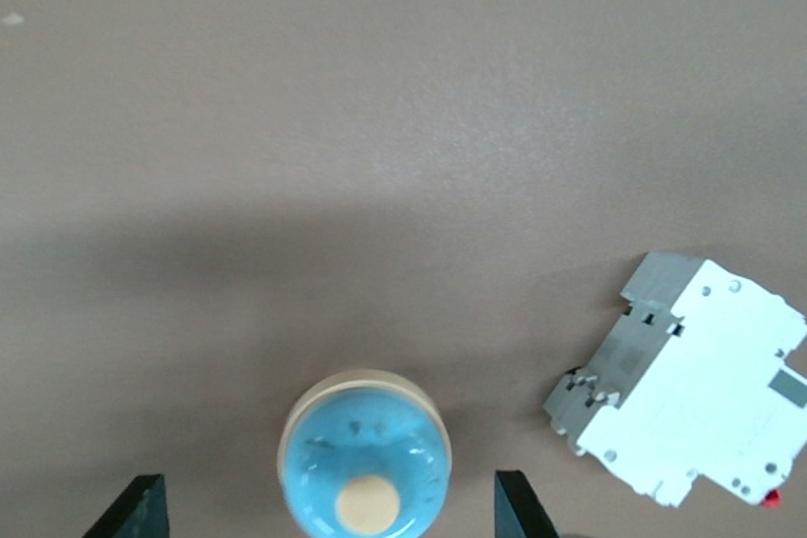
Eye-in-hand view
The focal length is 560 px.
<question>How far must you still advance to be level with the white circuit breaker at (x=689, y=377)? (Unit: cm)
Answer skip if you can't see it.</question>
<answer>Only counting the approach direction, the white circuit breaker at (x=689, y=377) is forward of the fingertip plane by 1.6 centimetres.</answer>
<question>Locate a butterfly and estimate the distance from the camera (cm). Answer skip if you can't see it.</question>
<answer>skip</answer>
